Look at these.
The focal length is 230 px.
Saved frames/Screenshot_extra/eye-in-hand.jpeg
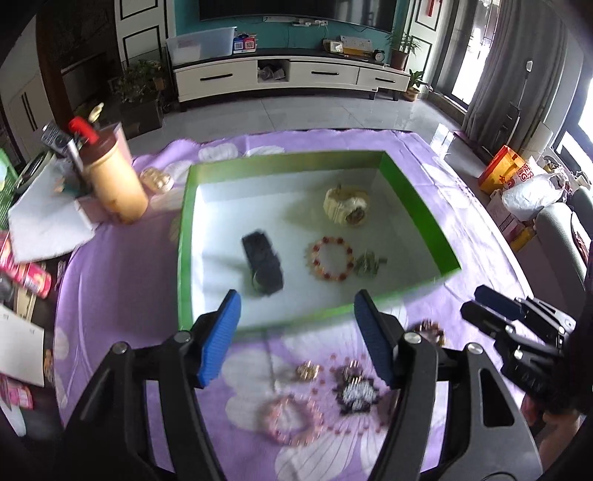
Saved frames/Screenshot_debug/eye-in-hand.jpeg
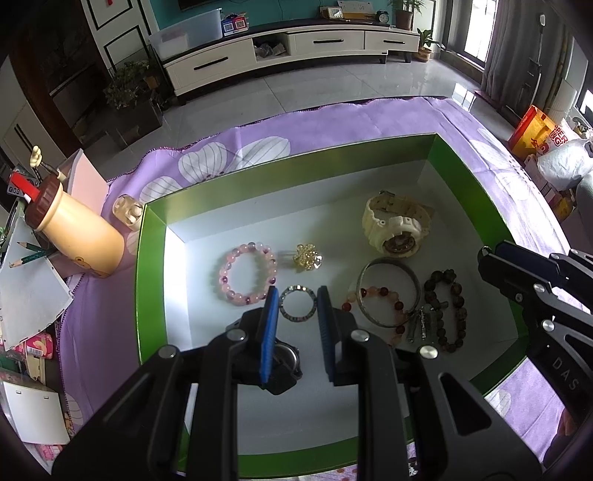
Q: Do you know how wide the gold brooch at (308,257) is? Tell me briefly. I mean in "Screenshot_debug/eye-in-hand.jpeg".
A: About 2.6 centimeters across.
